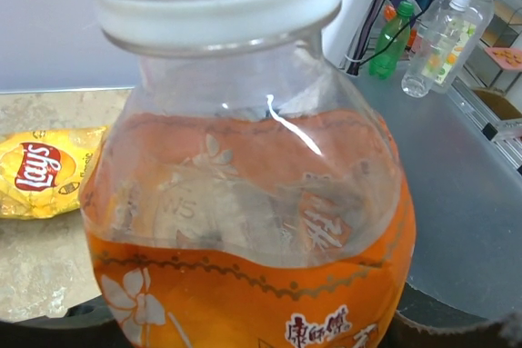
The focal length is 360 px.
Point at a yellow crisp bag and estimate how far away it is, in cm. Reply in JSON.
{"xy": [43, 163], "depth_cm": 45.2}
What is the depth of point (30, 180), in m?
0.431
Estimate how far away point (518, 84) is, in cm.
225.0
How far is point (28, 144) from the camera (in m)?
0.461
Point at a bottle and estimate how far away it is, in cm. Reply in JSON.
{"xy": [441, 37], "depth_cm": 71.8}
